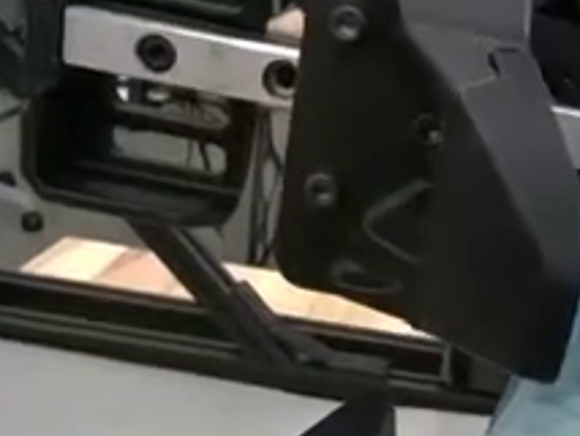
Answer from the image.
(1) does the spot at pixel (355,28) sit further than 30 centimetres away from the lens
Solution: no
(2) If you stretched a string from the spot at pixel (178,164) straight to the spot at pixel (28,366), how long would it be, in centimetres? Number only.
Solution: 44.7
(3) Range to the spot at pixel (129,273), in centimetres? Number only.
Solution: 69.9
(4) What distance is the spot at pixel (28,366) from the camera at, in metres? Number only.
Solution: 0.574
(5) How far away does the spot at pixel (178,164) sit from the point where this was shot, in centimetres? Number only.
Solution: 16.0
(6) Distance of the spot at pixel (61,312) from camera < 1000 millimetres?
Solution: yes
